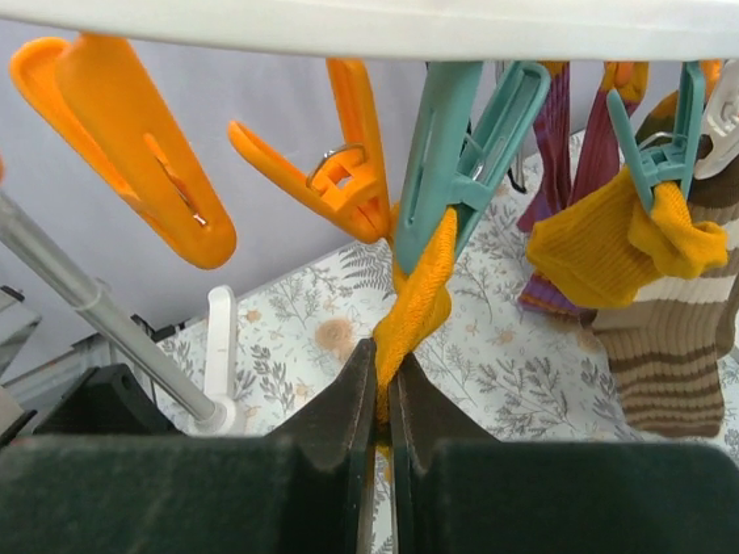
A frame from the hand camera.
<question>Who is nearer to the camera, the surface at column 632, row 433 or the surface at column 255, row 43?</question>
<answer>Comparing the surface at column 632, row 433 and the surface at column 255, row 43, the smaller distance from the camera belongs to the surface at column 255, row 43.</answer>
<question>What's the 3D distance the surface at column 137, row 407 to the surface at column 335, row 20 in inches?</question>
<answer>The 3D distance between the surface at column 137, row 407 and the surface at column 335, row 20 comes to 8.7 inches.</answer>
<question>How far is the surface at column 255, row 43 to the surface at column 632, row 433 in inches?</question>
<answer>The surface at column 255, row 43 and the surface at column 632, row 433 are 19.9 inches apart.</answer>
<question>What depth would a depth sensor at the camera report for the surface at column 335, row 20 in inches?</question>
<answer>The distance from the camera to the surface at column 335, row 20 is 3.1 inches.</answer>
